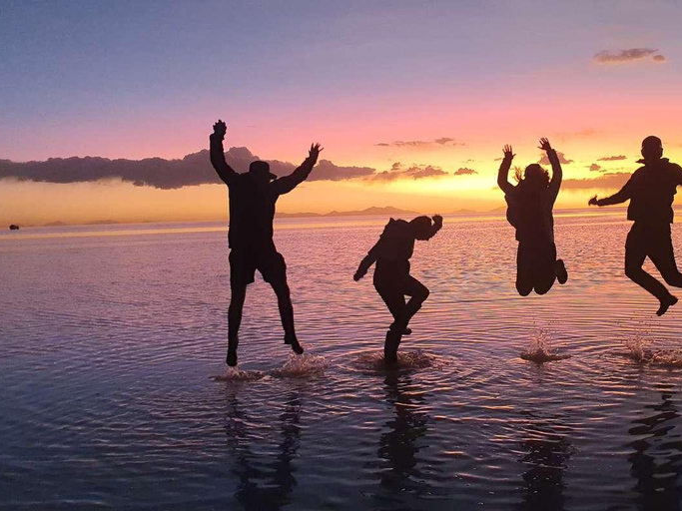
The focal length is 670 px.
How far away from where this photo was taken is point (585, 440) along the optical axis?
23.5 ft

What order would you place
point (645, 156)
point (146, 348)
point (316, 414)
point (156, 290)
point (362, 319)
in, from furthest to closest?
point (156, 290), point (362, 319), point (146, 348), point (645, 156), point (316, 414)

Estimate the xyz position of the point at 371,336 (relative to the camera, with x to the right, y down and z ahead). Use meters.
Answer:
(0.67, 1.76, 14.38)

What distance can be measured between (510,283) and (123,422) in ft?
56.9

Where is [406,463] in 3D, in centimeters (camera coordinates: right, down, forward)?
(68, 214, 684)

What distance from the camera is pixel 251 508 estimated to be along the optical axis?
5.94 m

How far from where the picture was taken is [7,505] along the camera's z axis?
629 cm

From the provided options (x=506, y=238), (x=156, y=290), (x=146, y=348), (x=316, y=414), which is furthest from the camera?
(x=506, y=238)

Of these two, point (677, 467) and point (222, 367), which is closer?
point (677, 467)

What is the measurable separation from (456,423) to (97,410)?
4.92 metres

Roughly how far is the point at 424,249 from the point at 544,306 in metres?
30.7

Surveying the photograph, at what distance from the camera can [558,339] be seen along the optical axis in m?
13.1

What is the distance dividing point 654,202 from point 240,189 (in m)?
6.64

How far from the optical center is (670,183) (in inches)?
416

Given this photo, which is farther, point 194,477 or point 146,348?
point 146,348

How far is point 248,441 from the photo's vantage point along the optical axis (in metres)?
7.76

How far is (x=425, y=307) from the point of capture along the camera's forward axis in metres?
18.5

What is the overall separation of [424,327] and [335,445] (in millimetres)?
8031

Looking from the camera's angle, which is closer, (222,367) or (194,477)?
(194,477)

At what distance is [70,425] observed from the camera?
866 centimetres

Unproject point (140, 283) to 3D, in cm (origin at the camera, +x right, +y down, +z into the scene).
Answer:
(-880, 125, 2948)

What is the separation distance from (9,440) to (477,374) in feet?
21.4

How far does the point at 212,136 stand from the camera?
33.3ft
